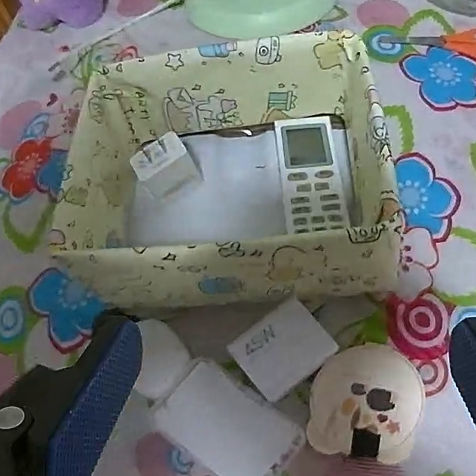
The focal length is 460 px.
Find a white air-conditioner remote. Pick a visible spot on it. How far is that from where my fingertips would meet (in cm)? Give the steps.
Where the fingertips would meet: pixel (298, 327), depth ≈ 12.9 cm
White air-conditioner remote: pixel (307, 167), depth ≈ 32.8 cm
Forward = object depth − fingertip depth = 32.8 − 12.9 = 19.9 cm
Right of the fingertips ≈ 0.8 cm
Down from the fingertips ≈ -6.1 cm
Total distance = √(forward² + right² + down²) = √(19.9² + 0.8² + (-6.1)²) = 20.8 cm
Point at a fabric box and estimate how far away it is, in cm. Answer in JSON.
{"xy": [312, 73], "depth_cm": 31.8}
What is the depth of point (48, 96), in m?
0.428
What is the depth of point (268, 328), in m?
0.275
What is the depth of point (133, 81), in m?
0.308
